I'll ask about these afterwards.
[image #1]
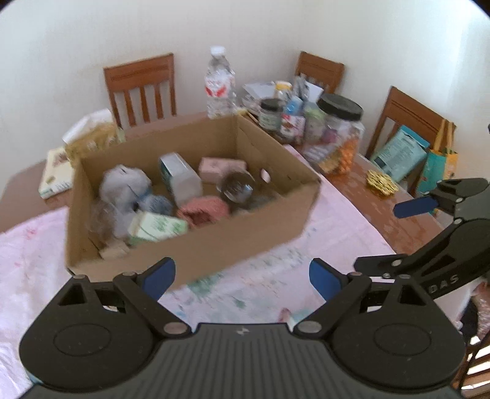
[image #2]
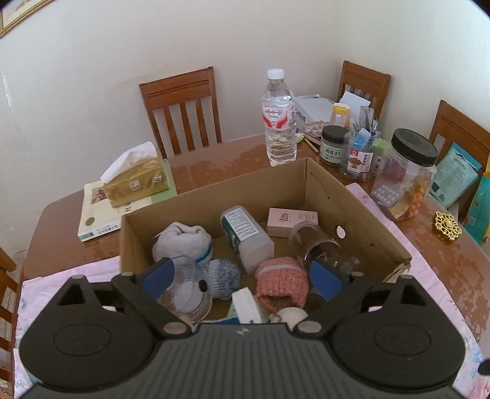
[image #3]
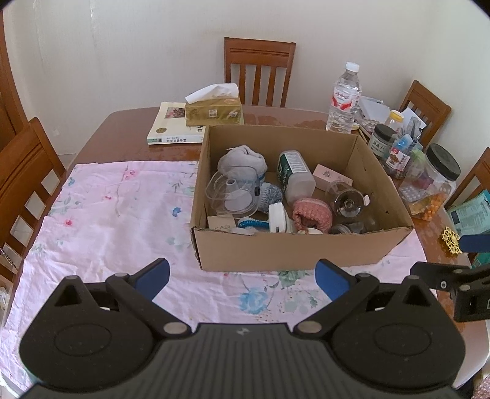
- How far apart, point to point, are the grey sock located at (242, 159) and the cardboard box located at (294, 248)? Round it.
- approximately 19 cm
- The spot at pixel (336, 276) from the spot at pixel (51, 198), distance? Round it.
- approximately 54 cm
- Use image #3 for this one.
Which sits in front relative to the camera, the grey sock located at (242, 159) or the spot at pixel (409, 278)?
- the spot at pixel (409, 278)
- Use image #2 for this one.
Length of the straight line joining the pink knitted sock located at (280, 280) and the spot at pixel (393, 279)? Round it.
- approximately 13 cm
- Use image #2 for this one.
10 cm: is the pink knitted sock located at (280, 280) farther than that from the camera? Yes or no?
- yes
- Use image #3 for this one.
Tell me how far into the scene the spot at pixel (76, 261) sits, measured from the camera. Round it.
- approximately 29 cm
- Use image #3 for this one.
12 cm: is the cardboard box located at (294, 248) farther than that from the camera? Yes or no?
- yes
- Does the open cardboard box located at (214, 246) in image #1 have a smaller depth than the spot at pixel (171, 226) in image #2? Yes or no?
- yes
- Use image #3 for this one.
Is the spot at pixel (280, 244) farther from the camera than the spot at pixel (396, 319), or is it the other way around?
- the spot at pixel (280, 244)
